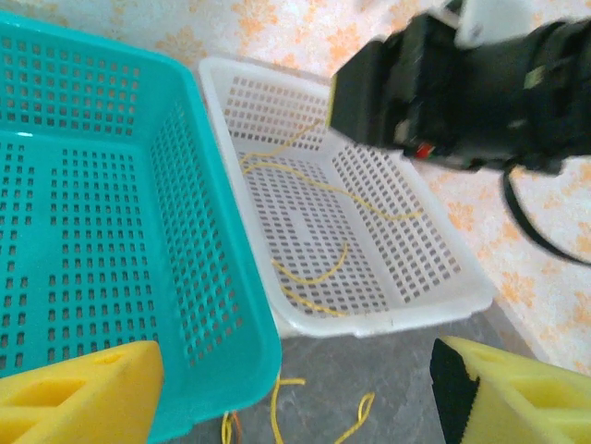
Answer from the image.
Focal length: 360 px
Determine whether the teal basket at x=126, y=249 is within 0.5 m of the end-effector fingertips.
Yes.
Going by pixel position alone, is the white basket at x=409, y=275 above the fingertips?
Yes.
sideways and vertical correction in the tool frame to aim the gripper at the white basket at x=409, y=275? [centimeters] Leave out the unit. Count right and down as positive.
(13.7, 17.6)
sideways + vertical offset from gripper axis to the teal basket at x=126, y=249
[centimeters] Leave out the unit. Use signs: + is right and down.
(-15.6, 9.5)
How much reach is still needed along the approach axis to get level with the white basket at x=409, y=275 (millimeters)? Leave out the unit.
300
